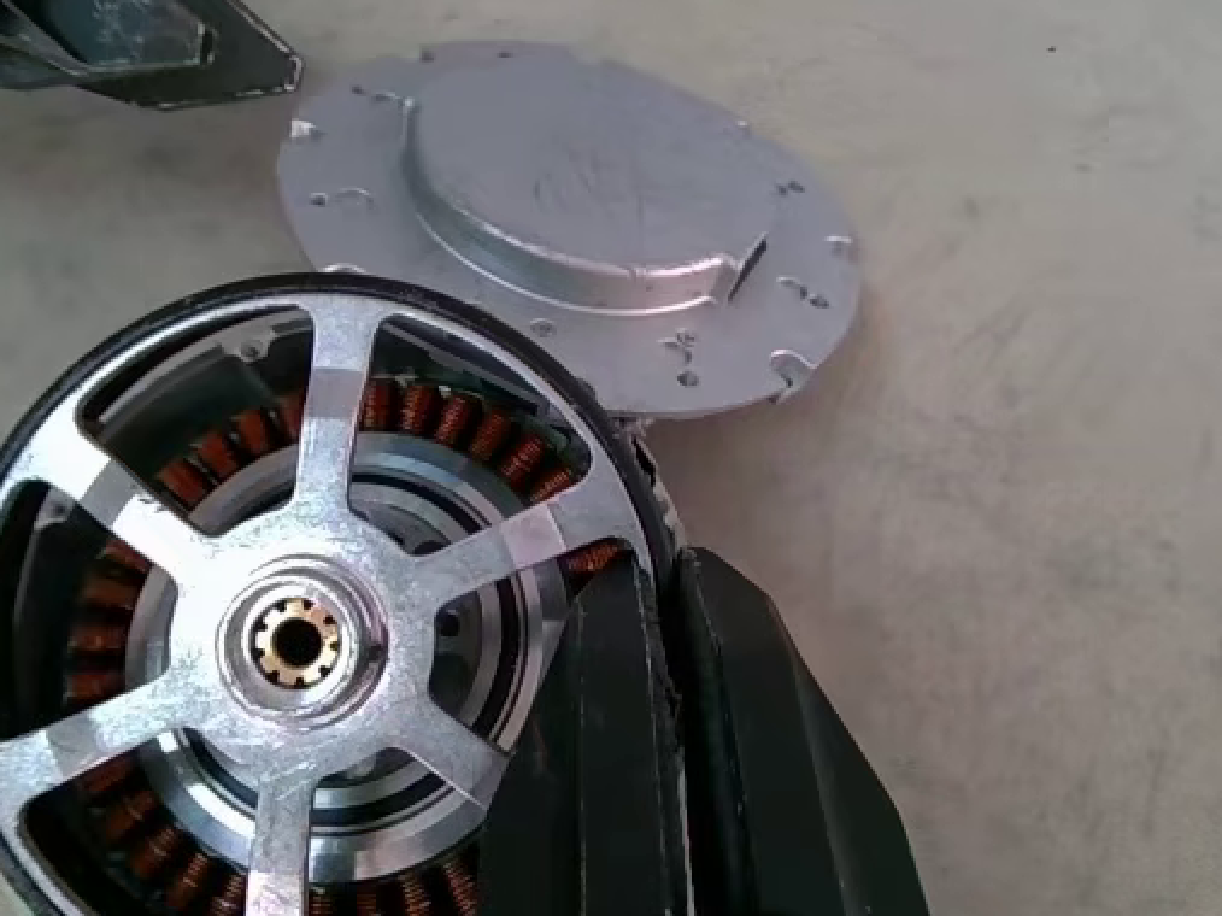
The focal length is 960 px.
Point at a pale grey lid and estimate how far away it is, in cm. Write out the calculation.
Position in the image: (570, 203)
Edge pixels: (321, 89), (837, 345)
Size in the image = √((837 - 321)² + (345 - 89)²) = 576 px
True size ≈ 9.2 cm
Depth = focal length × true size / size in the image = 960 × 9.2 / 576 = 15.3 cm
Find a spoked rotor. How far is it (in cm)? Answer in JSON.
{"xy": [292, 637], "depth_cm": 9.4}
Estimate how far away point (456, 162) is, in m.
0.144
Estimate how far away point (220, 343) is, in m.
0.101
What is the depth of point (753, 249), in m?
0.143
